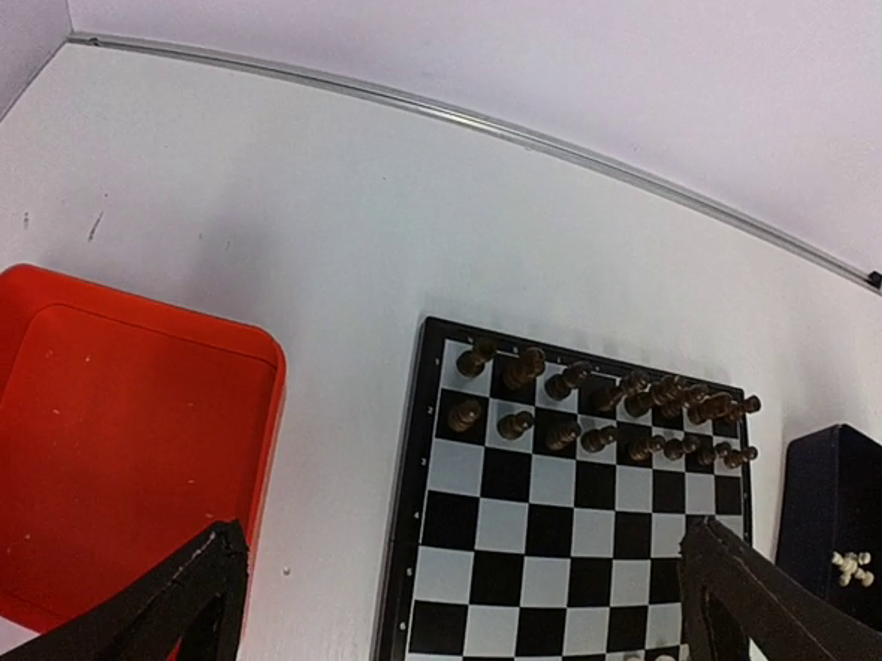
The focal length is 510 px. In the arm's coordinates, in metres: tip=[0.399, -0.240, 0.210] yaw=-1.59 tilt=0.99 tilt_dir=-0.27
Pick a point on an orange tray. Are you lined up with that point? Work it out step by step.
Orange tray: pixel (120, 455)
Going straight down, the gripper lands at: (335, 549)
Gap right in the image ≈ -0.133 m
Gap up in the image ≈ 0.035 m
Image right, in the arm's axes = (cos(yaw), sin(yaw)) = (cos(-1.59), sin(-1.59)) = (-0.019, -1.000)
Image up, in the arm's axes = (-sin(yaw), cos(yaw)) = (1.000, -0.019)
Move = gap right · image right + gap up · image up = -0.133 · (-0.019, -1.000) + 0.035 · (1.000, -0.019) = (0.038, 0.132) m
New position = tip + move = (0.399, -0.240) + (0.038, 0.132) = (0.437, -0.108) m
Distance to move = √(0.038² + 0.132²) = 0.137 m
Lined up (within 0.02 m)? 0.137 ≥ 0.02, so no
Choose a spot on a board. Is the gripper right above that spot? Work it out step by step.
Board: pixel (576, 522)
Going straight down, the gripper lands at: (335, 549)
Gap right in the image ≈ 0.144 m
Gap up in the image ≈ 0.019 m
Image right, in the arm's axes = (cos(yaw), sin(yaw)) = (cos(-1.59), sin(-1.59)) = (-0.019, -1.000)
Image up, in the arm's axes = (-sin(yaw), cos(yaw)) = (1.000, -0.019)
Move = gap right · image right + gap up · image up = 0.144 · (-0.019, -1.000) + 0.019 · (1.000, -0.019) = (0.016, -0.144) m
New position = tip + move = (0.399, -0.240) + (0.016, -0.144) = (0.415, -0.384) m
Distance to move = √(0.016² + (-0.144)²) = 0.145 m
Lined up (within 0.02 m)? 0.145 ≥ 0.02, so no
